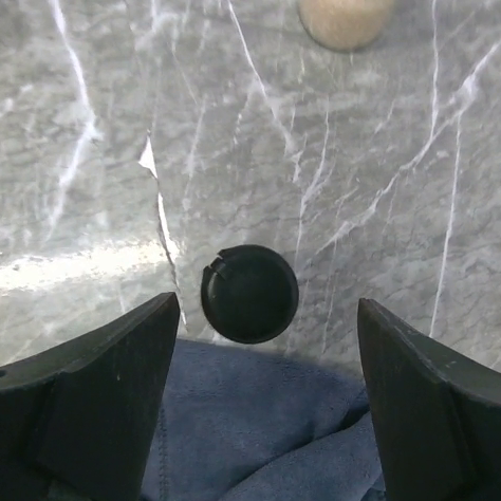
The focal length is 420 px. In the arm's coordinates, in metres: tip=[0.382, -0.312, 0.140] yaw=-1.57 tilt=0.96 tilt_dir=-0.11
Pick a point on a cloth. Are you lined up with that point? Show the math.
Cloth: pixel (258, 430)
Going straight down, the gripper lands at: (262, 303)
Error right in the image ≈ 0.010 m
Error up in the image ≈ -0.086 m
Image right, in the arm's axes = (cos(yaw), sin(yaw)) = (cos(-1.57), sin(-1.57)) = (0.001, -1.000)
Image up, in the arm's axes = (-sin(yaw), cos(yaw)) = (1.000, 0.001)
Move = error right · image right + error up · image up = 0.010 · (0.001, -1.000) + (-0.086) · (1.000, 0.001) = (-0.086, -0.010) m
Target = tip + move = (0.382, -0.312) + (-0.086, -0.010) = (0.296, -0.322) m
Distance to move = √((-0.086)² + (-0.010)²) = 0.087 m
Lined up (within 0.02 m)? 0.087 ≥ 0.02, so no
